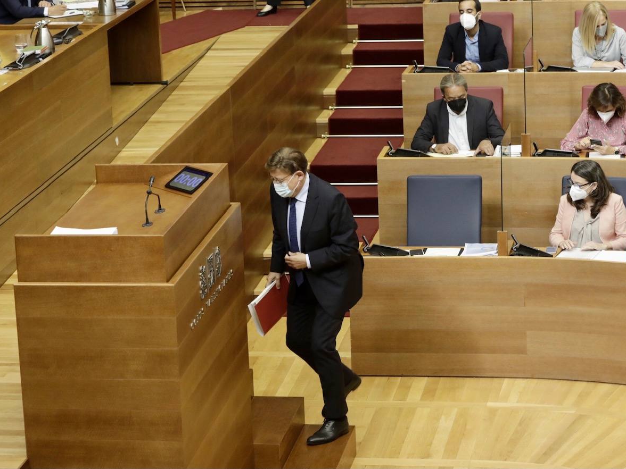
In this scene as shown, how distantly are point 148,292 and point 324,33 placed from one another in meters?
7.93

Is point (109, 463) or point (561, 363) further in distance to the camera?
point (561, 363)

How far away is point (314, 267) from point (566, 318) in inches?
74.7

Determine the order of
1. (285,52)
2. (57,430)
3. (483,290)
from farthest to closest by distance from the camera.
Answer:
1. (285,52)
2. (483,290)
3. (57,430)

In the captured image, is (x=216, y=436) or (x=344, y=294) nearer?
(x=216, y=436)

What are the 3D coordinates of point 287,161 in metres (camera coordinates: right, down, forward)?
(-0.08, -0.23, 6.70)

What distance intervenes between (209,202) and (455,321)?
2.79m

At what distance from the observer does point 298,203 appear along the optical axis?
693cm

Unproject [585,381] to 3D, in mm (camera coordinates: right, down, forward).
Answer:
(1083, 585, 8558)

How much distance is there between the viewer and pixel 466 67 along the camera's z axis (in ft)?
37.1

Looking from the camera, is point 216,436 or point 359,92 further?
point 359,92

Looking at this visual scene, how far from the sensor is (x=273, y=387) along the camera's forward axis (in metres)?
8.64

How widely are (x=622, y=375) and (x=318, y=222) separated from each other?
206cm

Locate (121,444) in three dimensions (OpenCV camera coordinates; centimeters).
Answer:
(-48, 53, 543)

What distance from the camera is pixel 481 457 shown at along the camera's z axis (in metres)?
7.46

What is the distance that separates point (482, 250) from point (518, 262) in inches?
11.7

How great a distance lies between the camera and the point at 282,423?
23.1 feet

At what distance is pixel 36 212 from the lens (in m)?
8.72

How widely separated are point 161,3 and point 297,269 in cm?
936

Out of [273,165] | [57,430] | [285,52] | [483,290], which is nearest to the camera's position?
[57,430]

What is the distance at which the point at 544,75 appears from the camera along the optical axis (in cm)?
1092

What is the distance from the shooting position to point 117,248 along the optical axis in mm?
5256

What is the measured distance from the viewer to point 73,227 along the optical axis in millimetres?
5593
